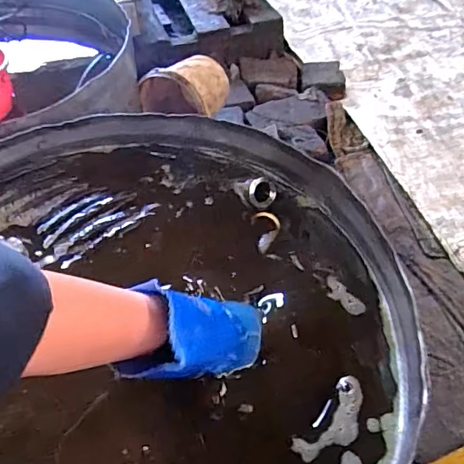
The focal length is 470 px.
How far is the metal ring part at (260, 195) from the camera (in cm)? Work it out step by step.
Edge pixels: (262, 176), (262, 209)
Physical span ≈ 4.0 cm
Span in pixels = 209 − 176 = 33 px
Distance from the camera = focal length × physical span / span in pixels = 470 × 4.0 / 33 = 57.0 cm
